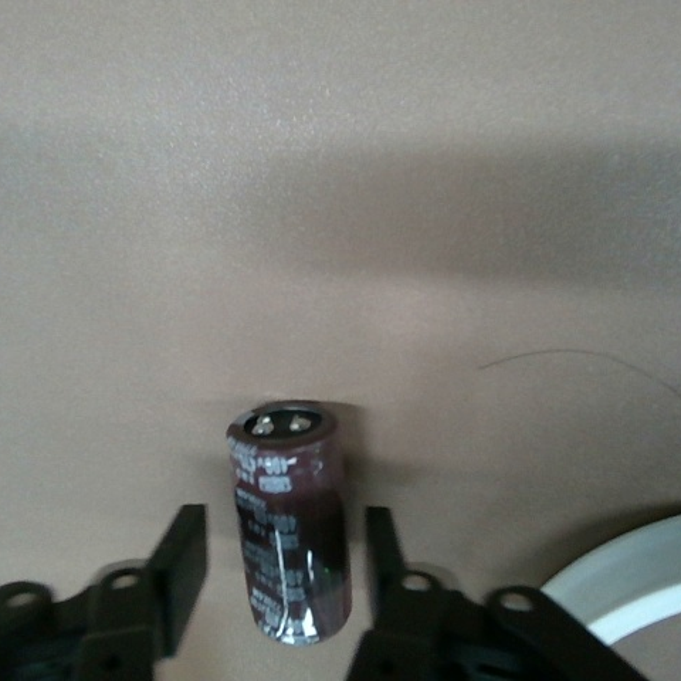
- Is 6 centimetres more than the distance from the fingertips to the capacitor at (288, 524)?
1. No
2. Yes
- 2
